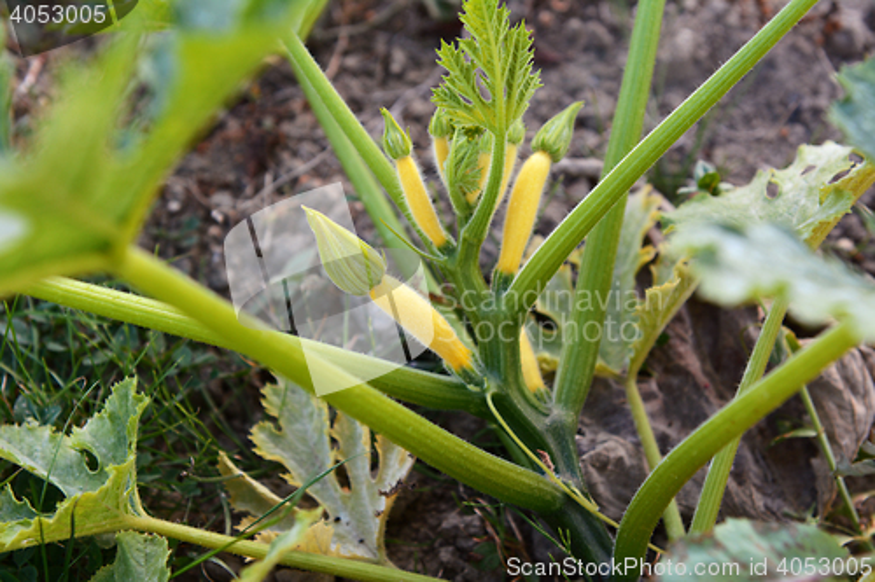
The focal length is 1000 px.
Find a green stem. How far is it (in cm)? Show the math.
Position in the image: (203, 334)
Edges: (25, 289), (487, 408)
Size in pixels = sqrt((487 - 25)^2 + (408 - 289)^2) = 477 px
Actual size ≈ 20.6 cm
Depth = focal length * actual size / size in pixels = 1000 * 20.6 / 477 = 43.2 cm
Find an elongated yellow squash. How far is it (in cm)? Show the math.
Position in the image: (522, 210)
Edges: (504, 273), (539, 151)
Size in pixels = sqrt((539 - 504)^2 + (273 - 151)^2) = 127 px
Actual size ≈ 6.0 cm
Depth = focal length * actual size / size in pixels = 1000 * 6.0 / 127 = 47.2 cm
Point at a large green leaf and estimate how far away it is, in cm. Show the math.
Position in the image: (317, 458)
Edges: (265, 388), (384, 560)
Size in pixels = sqrt((384 - 265)^2 + (560 - 388)^2) = 209 px
Actual size ≈ 10.7 cm
Depth = focal length * actual size / size in pixels = 1000 * 10.7 / 209 = 51.2 cm
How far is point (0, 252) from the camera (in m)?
0.290
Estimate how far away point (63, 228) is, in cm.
29.4
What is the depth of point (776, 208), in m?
0.499
